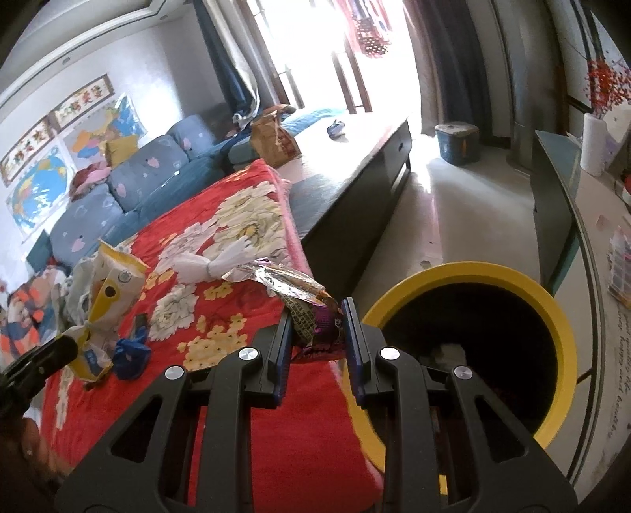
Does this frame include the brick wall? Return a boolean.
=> false
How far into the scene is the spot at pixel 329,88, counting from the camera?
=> That's 216.5 cm.
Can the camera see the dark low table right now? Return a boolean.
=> true
